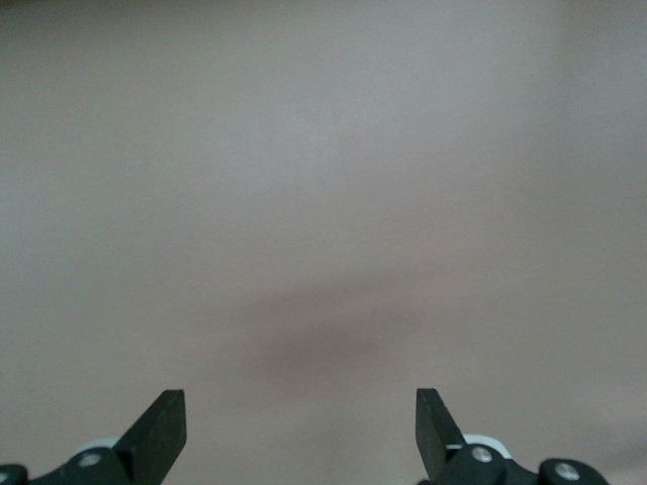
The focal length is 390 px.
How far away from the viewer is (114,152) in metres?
0.579

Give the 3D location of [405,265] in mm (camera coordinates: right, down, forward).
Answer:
(123, 28, 608)

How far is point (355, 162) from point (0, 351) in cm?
63.3

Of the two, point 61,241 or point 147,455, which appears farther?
point 61,241

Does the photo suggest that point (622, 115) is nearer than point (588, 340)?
Yes

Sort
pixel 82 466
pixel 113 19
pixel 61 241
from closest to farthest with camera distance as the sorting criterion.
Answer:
pixel 82 466 < pixel 113 19 < pixel 61 241

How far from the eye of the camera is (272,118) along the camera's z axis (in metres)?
0.576

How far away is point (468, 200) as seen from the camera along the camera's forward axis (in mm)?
596

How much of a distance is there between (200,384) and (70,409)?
0.219 meters

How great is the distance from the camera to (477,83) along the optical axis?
573 millimetres

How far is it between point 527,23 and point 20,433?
1014mm

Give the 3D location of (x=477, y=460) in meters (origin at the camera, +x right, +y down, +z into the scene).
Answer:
(0.039, 0.056, 0.101)

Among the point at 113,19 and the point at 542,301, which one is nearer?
the point at 113,19

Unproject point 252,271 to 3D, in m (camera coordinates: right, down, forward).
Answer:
(-0.115, 0.038, 0.606)

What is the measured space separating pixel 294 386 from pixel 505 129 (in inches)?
20.28

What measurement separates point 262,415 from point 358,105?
0.511 meters

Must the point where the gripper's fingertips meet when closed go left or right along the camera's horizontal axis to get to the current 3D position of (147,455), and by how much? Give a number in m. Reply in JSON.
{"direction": "left", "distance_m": 0.045}

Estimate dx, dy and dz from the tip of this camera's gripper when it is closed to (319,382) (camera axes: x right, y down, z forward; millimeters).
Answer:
(0, 157, 467)

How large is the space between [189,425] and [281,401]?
0.157m

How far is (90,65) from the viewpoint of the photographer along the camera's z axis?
22.14 inches

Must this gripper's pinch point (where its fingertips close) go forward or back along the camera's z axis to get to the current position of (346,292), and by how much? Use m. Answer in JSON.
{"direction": "forward", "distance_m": 0.448}

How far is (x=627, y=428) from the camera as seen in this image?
2.131 ft

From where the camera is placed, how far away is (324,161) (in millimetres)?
585

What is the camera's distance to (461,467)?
0.327 feet

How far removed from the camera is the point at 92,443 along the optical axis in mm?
639

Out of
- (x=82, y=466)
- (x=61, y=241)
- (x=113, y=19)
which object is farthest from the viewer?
(x=61, y=241)

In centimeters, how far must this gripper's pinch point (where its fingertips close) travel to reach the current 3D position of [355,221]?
44.8
